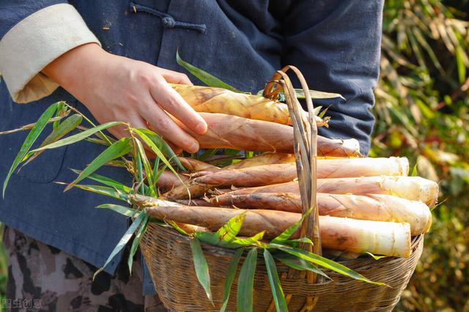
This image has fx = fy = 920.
The camera depth at the green leaf at pixel column 322, row 261 is 910mm.
Judging by eye, point column 75, row 230 is 1223mm from the camera.
Out of point column 368, row 213 and point column 365, row 64, the one further from the camera is point column 365, row 64.
The distance of the green leaf at pixel column 322, row 261 from point column 75, row 230 is about 432mm.
Measured point to point, point column 372, row 257 and point column 365, row 64 are 419mm apart.
The distance between the lens and point column 372, row 257 is 957mm.
